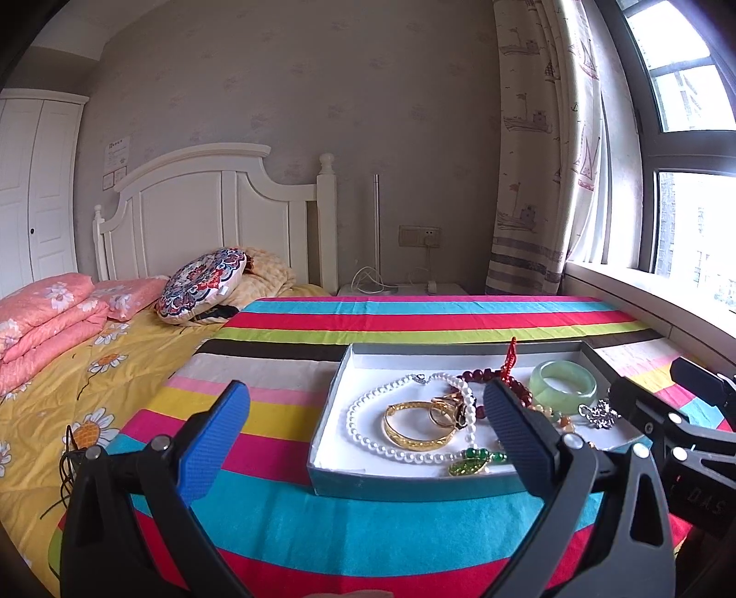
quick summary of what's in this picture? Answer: A two-fingered gripper faces an open box of jewelry on a striped cloth, with a bed, a wardrobe and a window around it.
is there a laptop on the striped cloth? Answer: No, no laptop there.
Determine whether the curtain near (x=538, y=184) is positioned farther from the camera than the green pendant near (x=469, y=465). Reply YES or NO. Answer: YES
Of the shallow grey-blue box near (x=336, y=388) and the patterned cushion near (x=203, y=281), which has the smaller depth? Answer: the shallow grey-blue box
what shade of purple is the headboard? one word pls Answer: White
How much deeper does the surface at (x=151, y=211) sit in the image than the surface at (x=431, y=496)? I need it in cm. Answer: about 95.2 centimeters
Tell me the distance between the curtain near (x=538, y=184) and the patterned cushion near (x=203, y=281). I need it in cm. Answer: about 114.4 centimeters
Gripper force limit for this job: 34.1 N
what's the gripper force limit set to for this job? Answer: The gripper force limit is 34.1 N.
